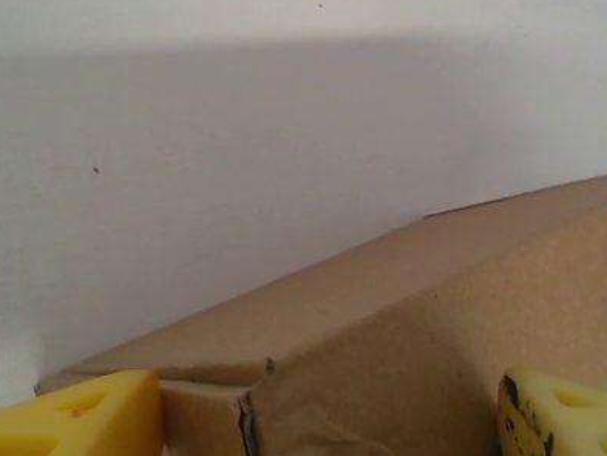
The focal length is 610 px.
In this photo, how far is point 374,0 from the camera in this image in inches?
9.20

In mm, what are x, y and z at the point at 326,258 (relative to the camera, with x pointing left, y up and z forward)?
(-8, -10, 209)

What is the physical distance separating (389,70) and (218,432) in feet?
0.602

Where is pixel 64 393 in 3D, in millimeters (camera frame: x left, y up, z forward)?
(32, -22, 84)

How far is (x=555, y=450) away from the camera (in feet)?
0.238

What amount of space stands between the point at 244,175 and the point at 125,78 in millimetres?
46

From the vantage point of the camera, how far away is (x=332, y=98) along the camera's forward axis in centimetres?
21.6

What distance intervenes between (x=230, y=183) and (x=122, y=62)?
4.8 cm

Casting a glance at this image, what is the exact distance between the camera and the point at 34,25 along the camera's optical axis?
0.156m

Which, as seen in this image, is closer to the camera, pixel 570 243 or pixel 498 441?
pixel 498 441

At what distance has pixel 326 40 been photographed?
21.7 centimetres

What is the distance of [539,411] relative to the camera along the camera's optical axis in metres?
0.078

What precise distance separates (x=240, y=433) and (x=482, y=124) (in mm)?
224

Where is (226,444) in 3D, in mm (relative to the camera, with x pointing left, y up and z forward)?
(10, -28, 81)

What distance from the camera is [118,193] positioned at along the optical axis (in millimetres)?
167

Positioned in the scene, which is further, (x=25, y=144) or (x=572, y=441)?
(x=25, y=144)

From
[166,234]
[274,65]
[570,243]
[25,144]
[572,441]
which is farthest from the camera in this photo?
[274,65]

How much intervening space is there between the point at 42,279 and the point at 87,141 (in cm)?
3.8

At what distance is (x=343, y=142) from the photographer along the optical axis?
8.57 inches

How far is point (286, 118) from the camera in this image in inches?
8.00

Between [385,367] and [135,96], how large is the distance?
116mm

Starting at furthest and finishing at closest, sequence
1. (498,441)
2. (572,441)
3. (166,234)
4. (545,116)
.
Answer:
(545,116) → (166,234) → (498,441) → (572,441)

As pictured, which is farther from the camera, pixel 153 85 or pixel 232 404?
pixel 153 85
